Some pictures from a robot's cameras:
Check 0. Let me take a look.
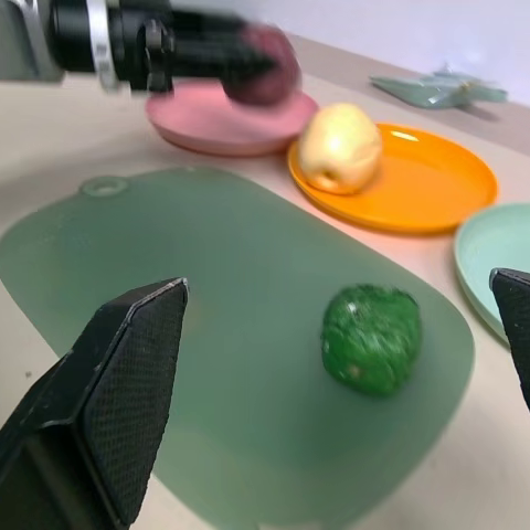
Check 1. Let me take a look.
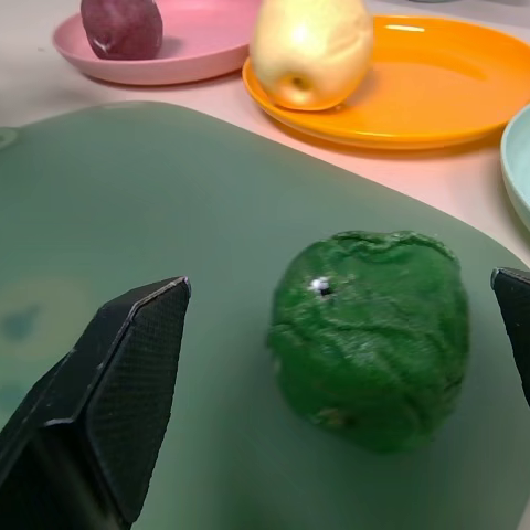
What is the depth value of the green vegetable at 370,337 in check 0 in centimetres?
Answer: 20.9
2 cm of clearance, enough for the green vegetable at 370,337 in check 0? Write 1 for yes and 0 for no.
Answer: 0
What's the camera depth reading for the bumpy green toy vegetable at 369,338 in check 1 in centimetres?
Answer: 9.8
